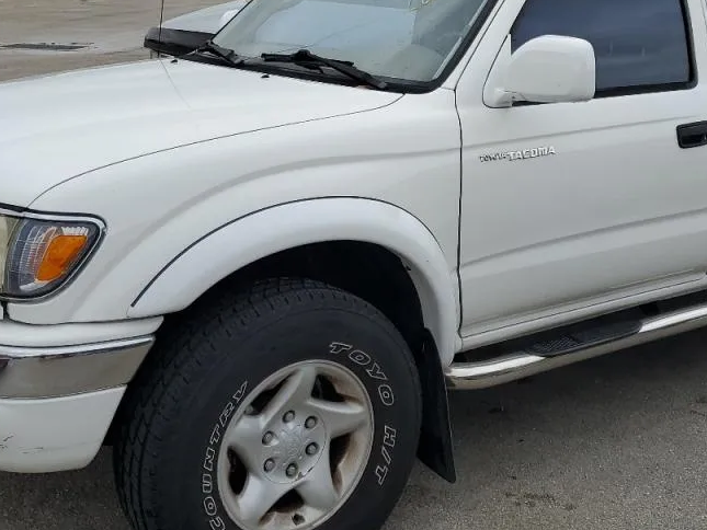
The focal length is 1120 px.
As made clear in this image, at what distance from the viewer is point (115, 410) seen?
2.80m

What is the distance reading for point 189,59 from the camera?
4085 mm

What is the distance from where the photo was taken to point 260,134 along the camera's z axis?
2.94 meters

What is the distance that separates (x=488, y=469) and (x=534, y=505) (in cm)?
29

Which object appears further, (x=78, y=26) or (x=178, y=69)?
(x=78, y=26)

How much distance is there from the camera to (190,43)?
646cm

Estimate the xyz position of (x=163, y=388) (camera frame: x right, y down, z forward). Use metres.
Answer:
(-0.46, 0.30, 2.80)

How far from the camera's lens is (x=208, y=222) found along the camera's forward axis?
2.80m

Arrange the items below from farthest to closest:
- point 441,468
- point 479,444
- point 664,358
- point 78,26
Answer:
point 78,26 → point 664,358 → point 479,444 → point 441,468

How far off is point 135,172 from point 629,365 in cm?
271

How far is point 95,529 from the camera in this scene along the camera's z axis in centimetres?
346

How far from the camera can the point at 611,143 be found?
3.52 metres

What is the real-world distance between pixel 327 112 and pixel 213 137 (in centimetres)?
36

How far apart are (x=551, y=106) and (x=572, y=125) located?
0.32 ft

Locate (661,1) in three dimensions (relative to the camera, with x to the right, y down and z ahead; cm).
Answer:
(107, -92, 379)

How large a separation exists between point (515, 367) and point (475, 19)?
1.08 metres

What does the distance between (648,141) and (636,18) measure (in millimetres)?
450

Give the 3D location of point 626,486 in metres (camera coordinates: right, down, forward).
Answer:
(0.90, 0.74, 3.66)

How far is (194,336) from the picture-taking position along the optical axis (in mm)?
2842

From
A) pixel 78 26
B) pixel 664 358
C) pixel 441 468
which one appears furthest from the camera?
pixel 78 26

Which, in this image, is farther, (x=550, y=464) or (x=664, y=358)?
(x=664, y=358)

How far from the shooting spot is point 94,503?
362 centimetres
